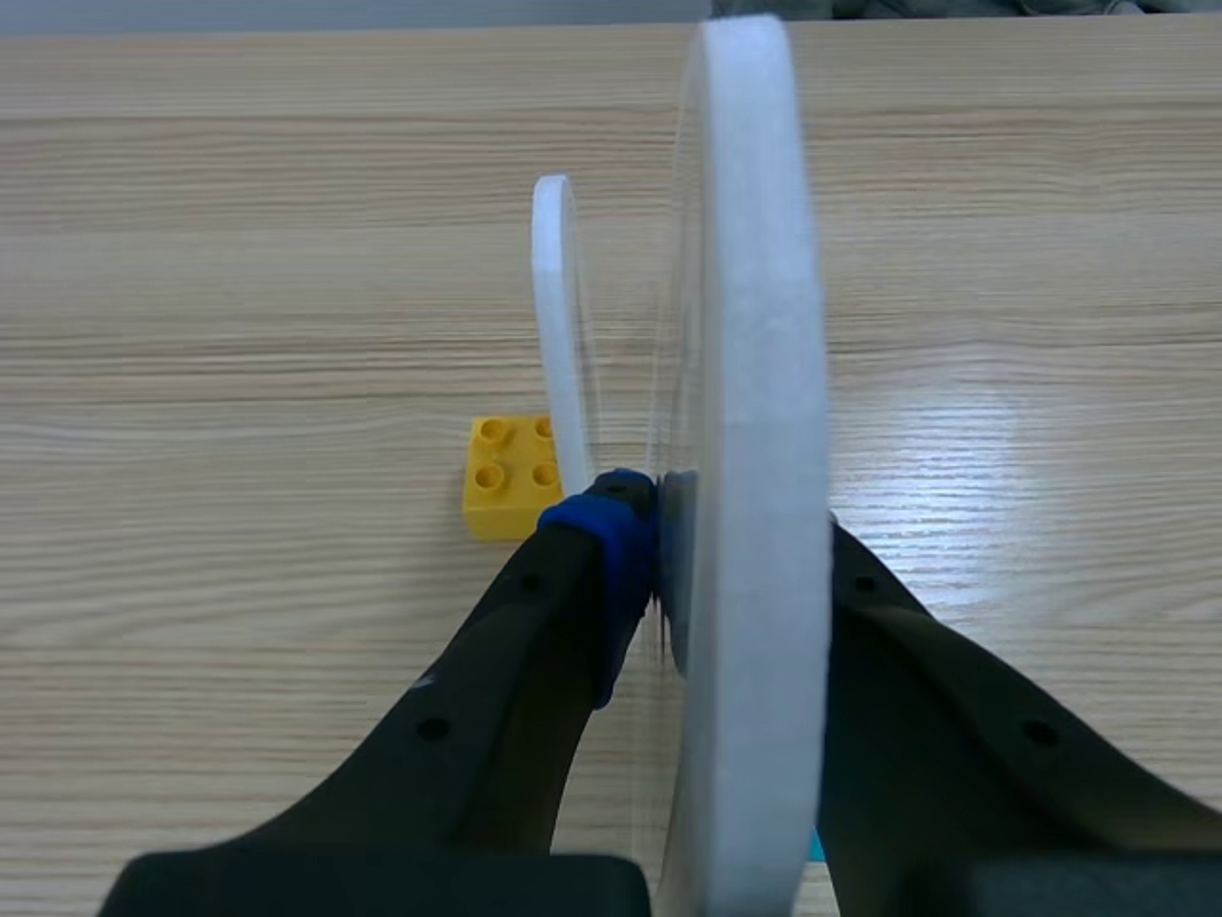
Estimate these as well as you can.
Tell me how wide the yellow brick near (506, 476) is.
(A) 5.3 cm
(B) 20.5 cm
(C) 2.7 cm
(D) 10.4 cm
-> (C) 2.7 cm
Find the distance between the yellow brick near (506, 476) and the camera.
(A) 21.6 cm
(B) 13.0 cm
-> (A) 21.6 cm
